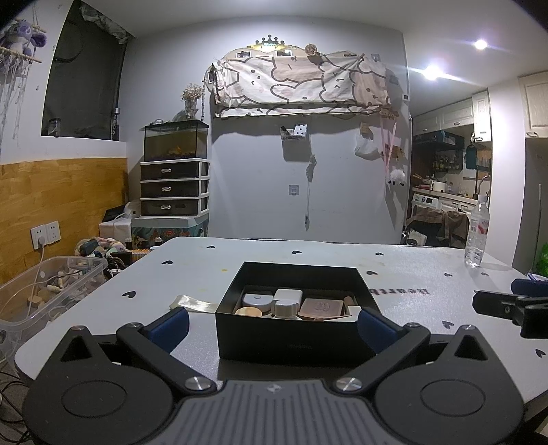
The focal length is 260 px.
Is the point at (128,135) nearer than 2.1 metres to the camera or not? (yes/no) yes
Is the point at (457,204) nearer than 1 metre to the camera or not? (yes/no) no
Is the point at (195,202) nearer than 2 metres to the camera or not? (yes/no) yes
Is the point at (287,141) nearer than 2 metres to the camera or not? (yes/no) yes
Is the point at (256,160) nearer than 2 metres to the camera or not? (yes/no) yes
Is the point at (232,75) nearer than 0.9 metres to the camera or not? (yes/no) no
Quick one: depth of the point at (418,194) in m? 3.01 metres from the camera.
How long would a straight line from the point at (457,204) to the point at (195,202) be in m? ~2.55 metres
